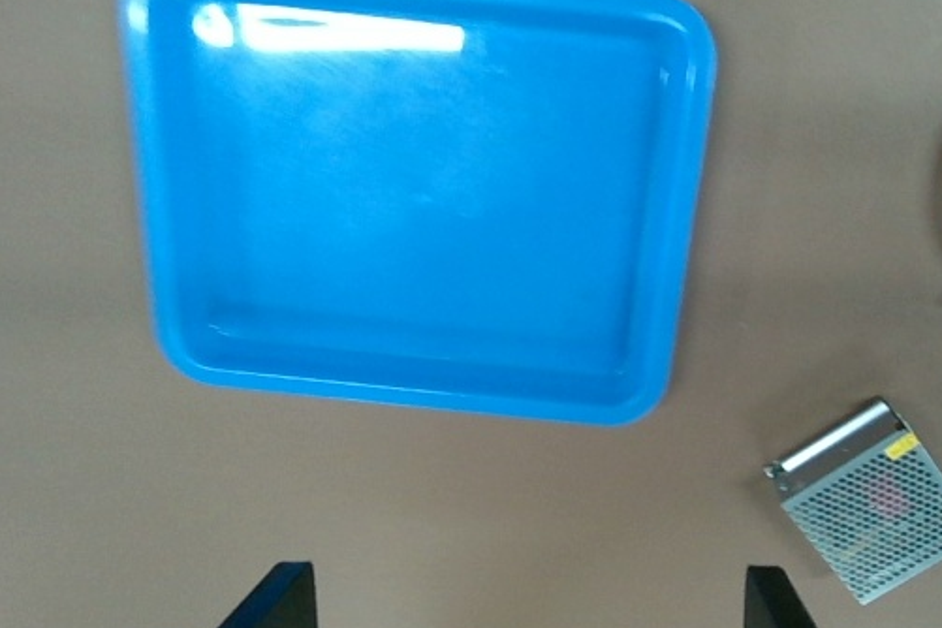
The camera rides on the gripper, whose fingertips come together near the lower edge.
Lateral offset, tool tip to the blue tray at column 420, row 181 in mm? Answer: That's 88 millimetres to the left.
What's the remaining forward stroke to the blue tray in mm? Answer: Estimated 308 millimetres.
